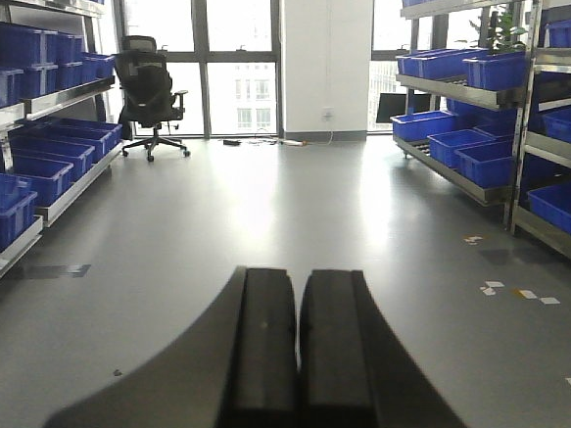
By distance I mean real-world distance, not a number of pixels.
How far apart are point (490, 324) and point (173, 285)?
4.086 feet

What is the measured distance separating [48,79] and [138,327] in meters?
1.397

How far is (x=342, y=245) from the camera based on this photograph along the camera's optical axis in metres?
2.423

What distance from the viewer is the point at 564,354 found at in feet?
5.251

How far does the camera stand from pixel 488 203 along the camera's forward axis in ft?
8.474

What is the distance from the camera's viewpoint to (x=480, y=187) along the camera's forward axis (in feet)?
8.564

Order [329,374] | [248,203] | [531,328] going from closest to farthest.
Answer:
[329,374], [531,328], [248,203]

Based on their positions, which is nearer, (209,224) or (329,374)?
(329,374)

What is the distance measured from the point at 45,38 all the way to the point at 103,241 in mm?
1022

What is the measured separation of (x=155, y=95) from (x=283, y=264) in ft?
8.043

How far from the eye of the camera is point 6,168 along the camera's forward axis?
86.78 inches

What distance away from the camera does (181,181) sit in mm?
3529

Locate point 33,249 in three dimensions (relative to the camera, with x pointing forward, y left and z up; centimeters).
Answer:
(242.2, 124.6, -17.3)

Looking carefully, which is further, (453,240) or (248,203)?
(248,203)

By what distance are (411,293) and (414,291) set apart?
2.4cm

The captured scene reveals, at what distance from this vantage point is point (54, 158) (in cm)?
272.3

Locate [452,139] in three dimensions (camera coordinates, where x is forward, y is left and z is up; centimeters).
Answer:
(323.4, -111.4, 49.8)

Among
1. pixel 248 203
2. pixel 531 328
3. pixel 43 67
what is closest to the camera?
pixel 531 328

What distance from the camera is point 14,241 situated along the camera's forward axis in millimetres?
1955

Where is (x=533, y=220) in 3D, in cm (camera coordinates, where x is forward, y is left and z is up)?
(232.7, -117.3, -3.1)

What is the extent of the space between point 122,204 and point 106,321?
4.530ft

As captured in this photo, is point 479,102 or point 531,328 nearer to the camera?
point 531,328

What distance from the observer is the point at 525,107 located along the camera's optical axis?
2.323 m
